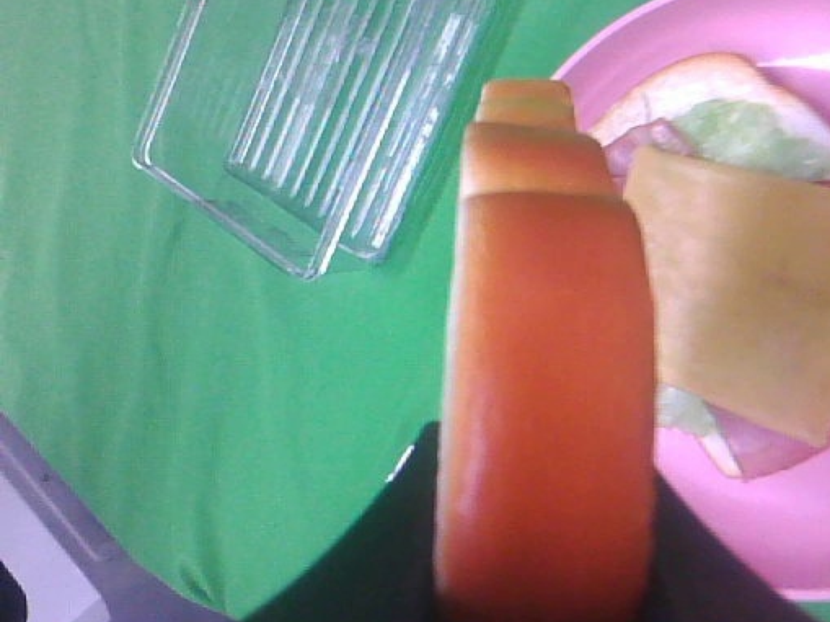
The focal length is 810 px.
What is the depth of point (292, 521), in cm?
40.4
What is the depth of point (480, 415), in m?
0.069
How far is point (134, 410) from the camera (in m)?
0.462
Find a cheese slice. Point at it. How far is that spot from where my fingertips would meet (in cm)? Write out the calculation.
Where the fingertips would meet: pixel (523, 483), depth ≈ 12.0 cm
Cheese slice: pixel (762, 260), depth ≈ 26.9 cm
Ahead = object depth − fingertip depth = 26.9 − 12.0 = 14.9 cm
Right of the fingertips ≈ 7.9 cm
Down from the fingertips ≈ -3.5 cm
Straight-line distance = √(ahead² + right² + down²) = √(14.9² + 7.9² + (-3.5)²) = 17.2 cm
